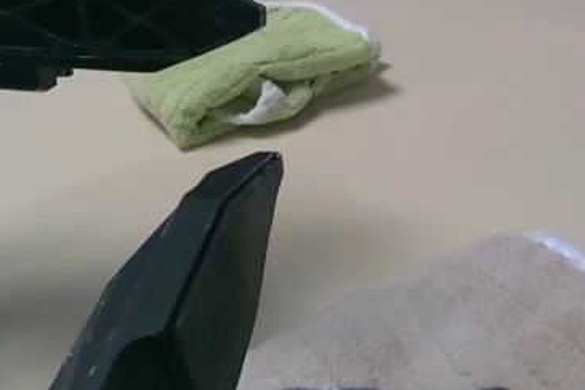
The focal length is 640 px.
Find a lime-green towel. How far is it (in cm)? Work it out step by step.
Position in the image: (257, 81)
Opposite edges: (159, 120), (351, 24)
Size in the image = √((351 - 159)² + (120 - 24)²) = 215 px
True size ≈ 15.1 cm
Distance = focal length · true size / size in the image = 640 · 15.1 / 215 = 44.9 cm
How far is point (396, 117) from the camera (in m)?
0.436
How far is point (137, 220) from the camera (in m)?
0.340
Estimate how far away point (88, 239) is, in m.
0.327
